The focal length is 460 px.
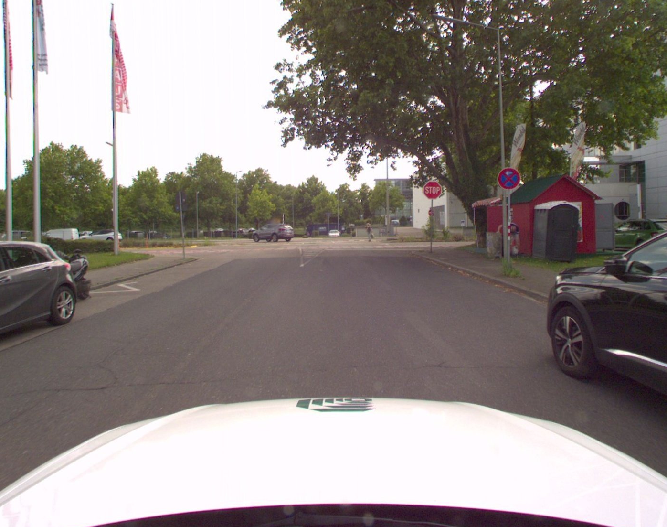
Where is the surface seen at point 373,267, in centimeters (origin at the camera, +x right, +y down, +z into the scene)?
(134, 12, 1573)

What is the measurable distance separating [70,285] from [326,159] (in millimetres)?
22053

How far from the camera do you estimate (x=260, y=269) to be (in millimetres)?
15851

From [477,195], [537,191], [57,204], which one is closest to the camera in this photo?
[537,191]

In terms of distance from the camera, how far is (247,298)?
959 centimetres

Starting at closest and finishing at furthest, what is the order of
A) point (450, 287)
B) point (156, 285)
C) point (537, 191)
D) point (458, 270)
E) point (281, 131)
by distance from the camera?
1. point (450, 287)
2. point (156, 285)
3. point (458, 270)
4. point (537, 191)
5. point (281, 131)

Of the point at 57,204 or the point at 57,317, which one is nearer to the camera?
the point at 57,317

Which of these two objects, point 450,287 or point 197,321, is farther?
point 450,287

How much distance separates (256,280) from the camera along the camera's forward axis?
12.7 metres

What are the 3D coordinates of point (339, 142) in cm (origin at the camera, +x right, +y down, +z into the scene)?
(35, -670, 2548)

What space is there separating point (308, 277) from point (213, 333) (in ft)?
21.9

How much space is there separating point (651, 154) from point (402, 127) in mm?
47140

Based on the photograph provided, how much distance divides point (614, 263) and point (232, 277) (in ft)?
35.6

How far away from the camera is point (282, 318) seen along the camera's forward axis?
24.7ft

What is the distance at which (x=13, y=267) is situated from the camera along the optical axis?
656cm

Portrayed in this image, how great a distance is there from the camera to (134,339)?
6354 millimetres

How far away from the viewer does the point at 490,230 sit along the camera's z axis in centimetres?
2006

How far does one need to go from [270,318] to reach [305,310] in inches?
32.0

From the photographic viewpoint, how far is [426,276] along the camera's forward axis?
1319 cm

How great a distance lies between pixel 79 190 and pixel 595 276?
81312mm

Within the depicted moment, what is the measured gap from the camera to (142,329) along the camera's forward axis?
690 cm

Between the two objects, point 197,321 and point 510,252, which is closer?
point 197,321

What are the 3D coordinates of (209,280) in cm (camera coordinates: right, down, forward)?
(-353, 44, 1322)
